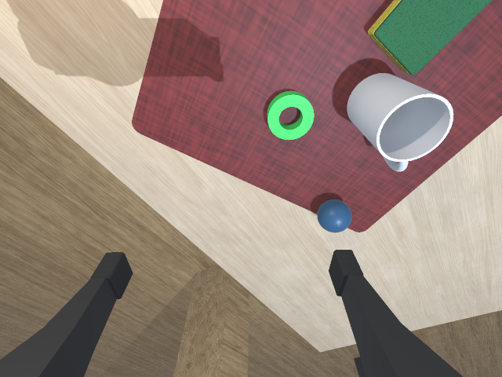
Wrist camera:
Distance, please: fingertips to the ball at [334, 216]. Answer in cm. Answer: 30.2 centimeters
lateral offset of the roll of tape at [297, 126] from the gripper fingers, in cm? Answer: right: 7.8 centimeters
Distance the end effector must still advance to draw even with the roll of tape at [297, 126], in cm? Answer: 24.3 centimeters
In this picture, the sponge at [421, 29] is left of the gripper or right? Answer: right
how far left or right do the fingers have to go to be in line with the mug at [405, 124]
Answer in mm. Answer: right: 212 millimeters
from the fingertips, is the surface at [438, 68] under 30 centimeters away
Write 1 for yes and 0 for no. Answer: 0
